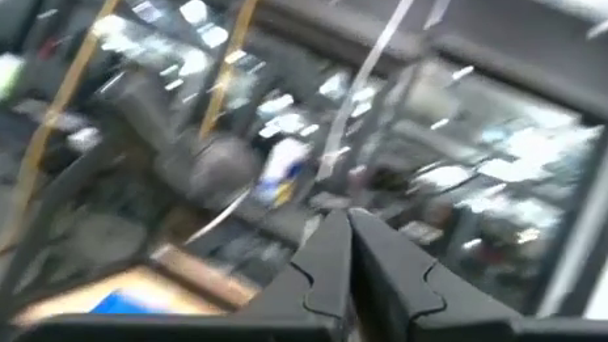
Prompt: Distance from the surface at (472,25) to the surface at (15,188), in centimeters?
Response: 341.8 cm

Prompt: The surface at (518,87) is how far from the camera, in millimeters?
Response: 2194 mm

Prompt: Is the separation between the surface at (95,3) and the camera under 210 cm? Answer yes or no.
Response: no

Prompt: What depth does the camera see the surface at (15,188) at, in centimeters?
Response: 322.4 cm

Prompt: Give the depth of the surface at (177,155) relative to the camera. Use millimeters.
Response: 397 mm

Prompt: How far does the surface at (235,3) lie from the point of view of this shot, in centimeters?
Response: 277.4 cm

